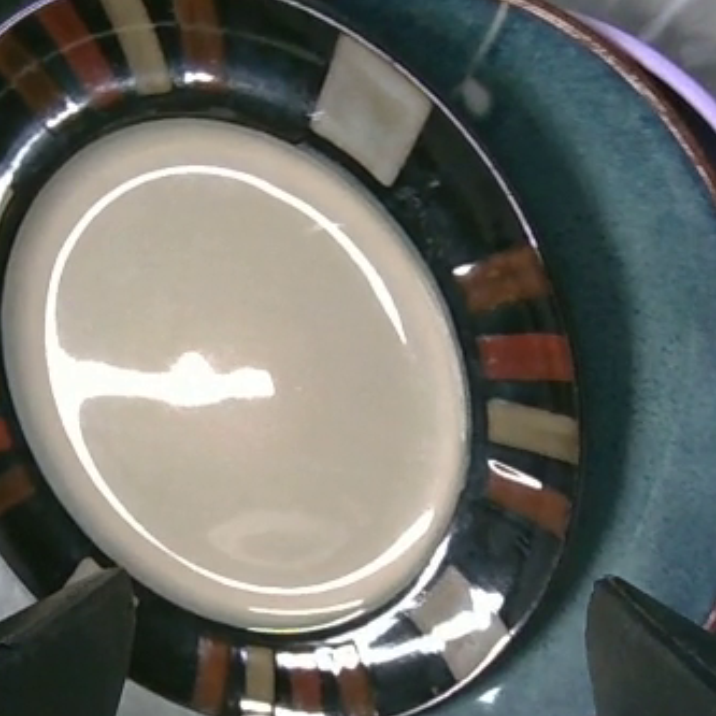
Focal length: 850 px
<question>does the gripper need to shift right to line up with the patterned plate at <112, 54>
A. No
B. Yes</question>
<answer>A.</answer>
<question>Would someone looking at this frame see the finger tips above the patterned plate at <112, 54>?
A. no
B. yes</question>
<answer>A.</answer>
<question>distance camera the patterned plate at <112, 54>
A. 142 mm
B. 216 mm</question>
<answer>B.</answer>
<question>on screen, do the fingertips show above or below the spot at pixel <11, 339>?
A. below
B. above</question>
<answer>A.</answer>
